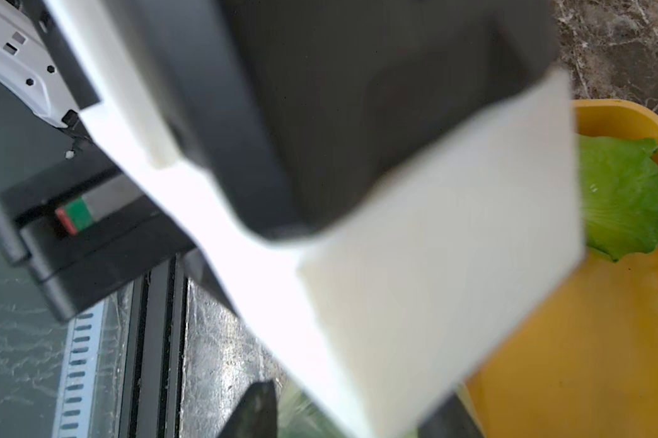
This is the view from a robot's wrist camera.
If I'm the end effector, what's the offset to the yellow tray near x=626, y=417 from my fingertips?
right: 24.9 cm, down: 27.3 cm, forward: 18.0 cm

